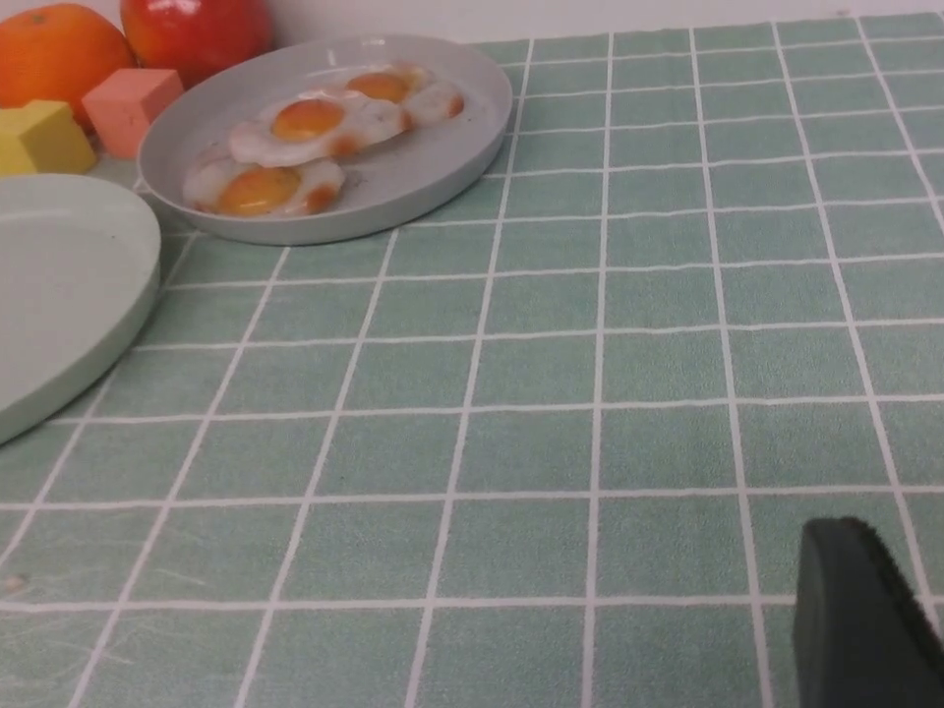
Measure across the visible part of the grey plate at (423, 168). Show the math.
True span ≈ 18.8 cm
Edges: (142, 175), (511, 106)
Span in the image = √((511 − 142)² + (175 − 106)²) = 375 px
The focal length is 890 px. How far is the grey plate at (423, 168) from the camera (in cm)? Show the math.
Distance = focal length × true span / span in the image = 890 × 18.8 / 375 = 44.6 cm
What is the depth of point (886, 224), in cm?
38.5
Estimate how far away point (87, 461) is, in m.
0.331
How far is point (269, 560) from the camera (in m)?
0.290
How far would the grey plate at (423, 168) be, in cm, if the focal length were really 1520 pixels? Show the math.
Distance = focal length × true span / span in the image = 1520 × 18.8 / 375 = 76.2 cm
